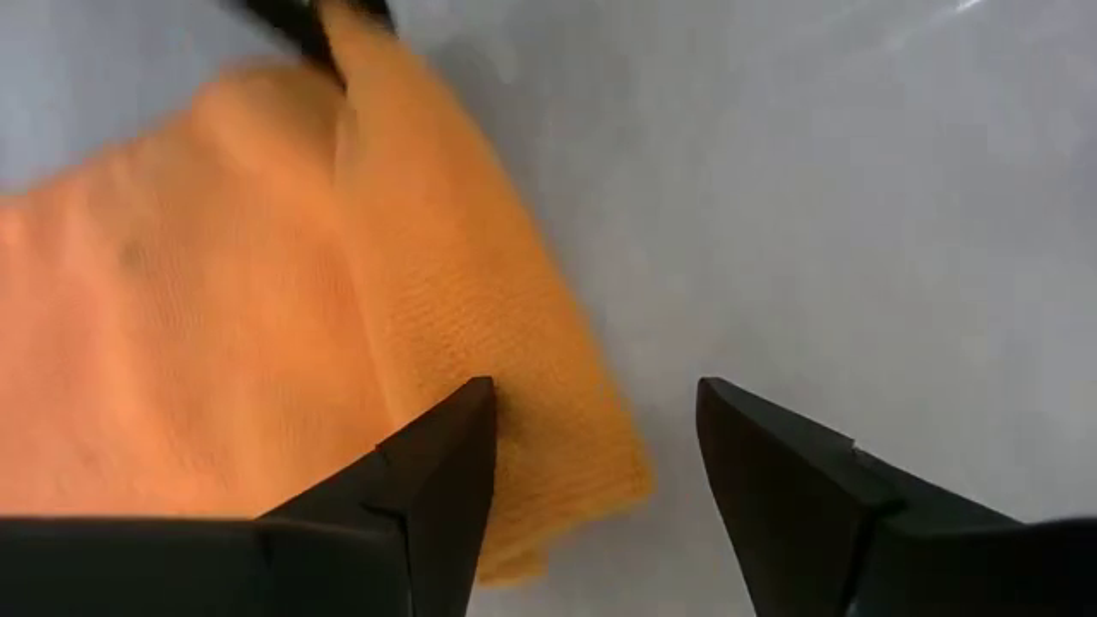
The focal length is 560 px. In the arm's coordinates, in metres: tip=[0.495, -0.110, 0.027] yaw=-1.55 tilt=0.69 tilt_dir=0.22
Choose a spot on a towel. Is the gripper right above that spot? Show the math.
Towel: pixel (257, 309)
Spot straight below the gripper: (606, 414)
Gap right in the picture: about -0.094 m
Gap up in the picture: about 0.032 m
Picture right, in the arm's axes = (cos(yaw), sin(yaw)) = (cos(-1.55), sin(-1.55)) = (0.021, -1.000)
Picture up, in the arm's axes = (-sin(yaw), cos(yaw)) = (1.000, 0.021)
Move = gap right * picture right + gap up * picture up = -0.094 * (0.021, -1.000) + 0.032 * (1.000, 0.021) = (0.030, 0.095) m
Goal = tip + move = (0.495, -0.110) + (0.030, 0.095) = (0.525, -0.015) m
Distance to move = sqrt(0.030^2 + 0.095^2) = 0.100 m
Lined up (within 0.02 m)? 0.100 >= 0.02, so no
